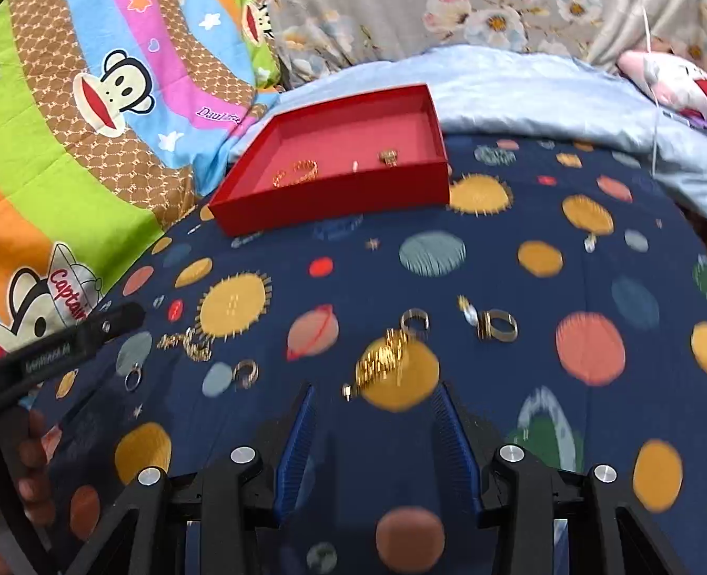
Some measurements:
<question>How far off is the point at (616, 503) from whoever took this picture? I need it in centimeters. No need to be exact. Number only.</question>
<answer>4</answer>
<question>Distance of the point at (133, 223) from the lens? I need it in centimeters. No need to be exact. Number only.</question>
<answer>39</answer>
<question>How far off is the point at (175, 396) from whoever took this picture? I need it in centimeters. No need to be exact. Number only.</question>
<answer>20</answer>
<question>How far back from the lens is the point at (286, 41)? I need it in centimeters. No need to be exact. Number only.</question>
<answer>98</answer>
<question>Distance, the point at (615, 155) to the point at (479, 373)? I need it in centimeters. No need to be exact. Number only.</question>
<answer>43</answer>
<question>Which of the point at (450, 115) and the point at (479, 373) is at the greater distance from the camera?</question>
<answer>point at (450, 115)</answer>
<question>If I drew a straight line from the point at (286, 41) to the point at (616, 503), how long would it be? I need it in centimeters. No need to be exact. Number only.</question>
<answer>141</answer>
